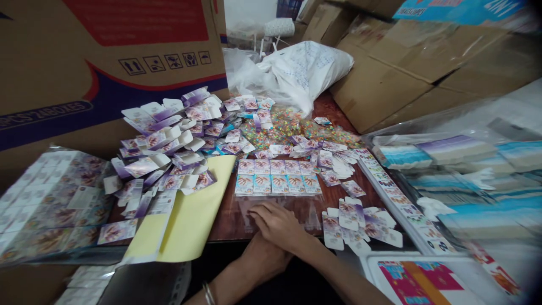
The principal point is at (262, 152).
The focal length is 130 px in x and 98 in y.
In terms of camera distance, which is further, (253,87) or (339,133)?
(339,133)

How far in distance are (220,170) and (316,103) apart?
70.7 centimetres

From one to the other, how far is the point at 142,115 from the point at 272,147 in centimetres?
34.2

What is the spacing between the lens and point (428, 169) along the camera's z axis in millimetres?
408

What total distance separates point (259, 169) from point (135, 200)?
0.910 ft

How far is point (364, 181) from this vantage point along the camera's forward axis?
431 millimetres

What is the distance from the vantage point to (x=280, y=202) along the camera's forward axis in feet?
1.15

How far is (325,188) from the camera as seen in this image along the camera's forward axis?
0.39 metres

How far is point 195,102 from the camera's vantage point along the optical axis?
33.3cm

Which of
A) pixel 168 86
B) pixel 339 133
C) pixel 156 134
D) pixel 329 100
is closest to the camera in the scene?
pixel 156 134

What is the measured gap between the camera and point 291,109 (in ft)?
1.74

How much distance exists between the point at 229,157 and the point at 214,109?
0.578ft

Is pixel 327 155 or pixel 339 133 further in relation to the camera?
pixel 339 133

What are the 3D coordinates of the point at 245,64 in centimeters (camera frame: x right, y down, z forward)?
(-5.7, -40.0, 45.2)

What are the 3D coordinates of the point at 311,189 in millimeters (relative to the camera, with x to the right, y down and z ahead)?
(121, 119, 326)

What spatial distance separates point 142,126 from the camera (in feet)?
0.96

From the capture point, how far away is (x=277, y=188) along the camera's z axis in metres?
0.32

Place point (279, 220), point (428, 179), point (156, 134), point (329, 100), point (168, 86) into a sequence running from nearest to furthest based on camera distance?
point (279, 220)
point (156, 134)
point (168, 86)
point (428, 179)
point (329, 100)

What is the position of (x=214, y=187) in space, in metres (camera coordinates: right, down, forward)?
(-0.112, 0.108, 0.312)

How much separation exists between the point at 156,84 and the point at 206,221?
39.7 cm

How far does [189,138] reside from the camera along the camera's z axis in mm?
290

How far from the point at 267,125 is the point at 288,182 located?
259mm

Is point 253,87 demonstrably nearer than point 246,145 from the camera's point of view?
No
